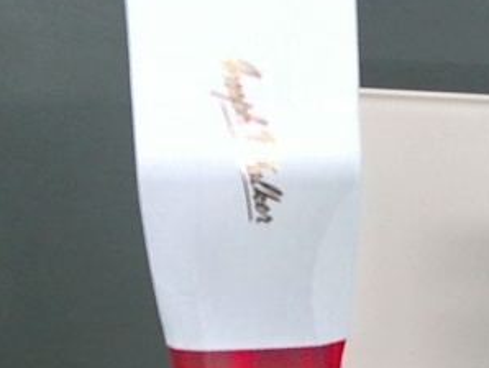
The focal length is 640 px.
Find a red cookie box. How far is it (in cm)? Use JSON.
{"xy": [246, 151], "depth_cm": 10.2}
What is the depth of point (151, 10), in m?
0.097
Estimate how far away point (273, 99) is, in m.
0.101
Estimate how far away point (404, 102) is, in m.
0.415
